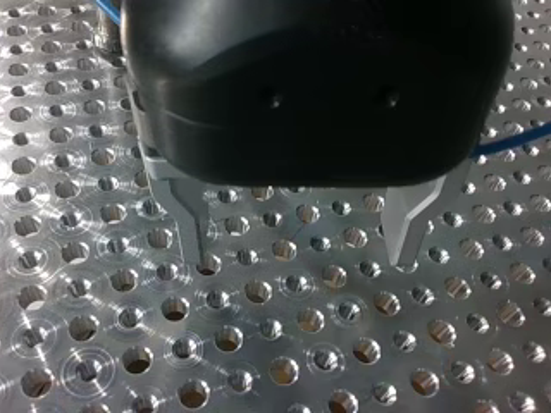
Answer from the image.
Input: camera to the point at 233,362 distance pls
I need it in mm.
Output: 161
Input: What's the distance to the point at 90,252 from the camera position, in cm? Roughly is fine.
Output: 18
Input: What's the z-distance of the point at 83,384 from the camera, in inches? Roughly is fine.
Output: 6
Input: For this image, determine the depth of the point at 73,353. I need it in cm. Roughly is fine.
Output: 16
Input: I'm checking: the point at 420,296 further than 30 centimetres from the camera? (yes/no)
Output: No
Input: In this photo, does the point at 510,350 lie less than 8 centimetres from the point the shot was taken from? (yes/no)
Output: No
